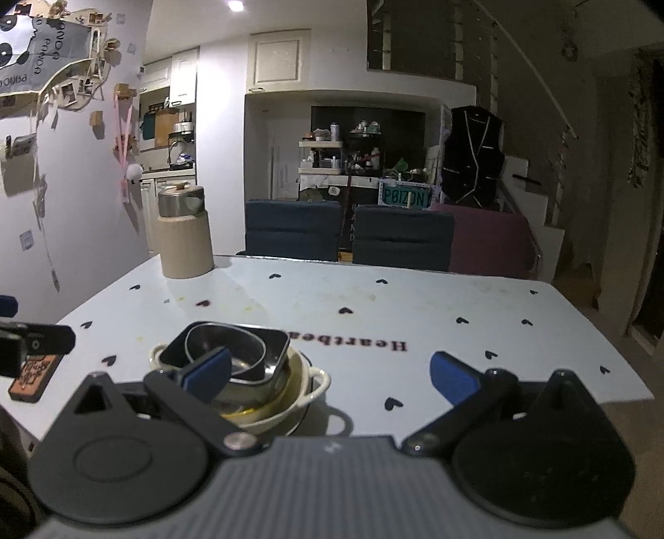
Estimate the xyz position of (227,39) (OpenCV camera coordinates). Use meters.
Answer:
(-0.817, -1.891, 1.705)

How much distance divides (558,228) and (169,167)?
129.96 inches

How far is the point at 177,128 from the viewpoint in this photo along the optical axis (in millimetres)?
2127

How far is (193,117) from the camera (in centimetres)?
226.6

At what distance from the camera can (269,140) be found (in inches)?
96.70

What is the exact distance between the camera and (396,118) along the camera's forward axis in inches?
85.69

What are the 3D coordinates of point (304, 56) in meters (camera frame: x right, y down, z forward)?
(-0.204, -1.608, 1.725)

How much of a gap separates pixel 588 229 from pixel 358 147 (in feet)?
7.372

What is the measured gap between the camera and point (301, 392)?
316 mm

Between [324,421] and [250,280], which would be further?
[250,280]

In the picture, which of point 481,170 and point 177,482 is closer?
point 177,482

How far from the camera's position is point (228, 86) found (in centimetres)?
188.2

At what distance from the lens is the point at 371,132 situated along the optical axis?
6.651ft

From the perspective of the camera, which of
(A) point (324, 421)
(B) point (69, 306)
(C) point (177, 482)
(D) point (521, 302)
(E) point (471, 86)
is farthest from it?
(E) point (471, 86)

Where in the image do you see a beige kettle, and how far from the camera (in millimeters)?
[182, 232], 660 millimeters

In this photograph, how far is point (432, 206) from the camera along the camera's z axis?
2045mm

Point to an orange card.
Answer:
(33, 373)

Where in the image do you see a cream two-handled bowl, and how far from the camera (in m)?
(303, 398), 0.307 m

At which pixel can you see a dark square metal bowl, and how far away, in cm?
(278, 344), 34.0 cm

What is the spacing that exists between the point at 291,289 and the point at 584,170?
271.9 cm

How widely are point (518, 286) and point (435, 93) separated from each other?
1641 mm
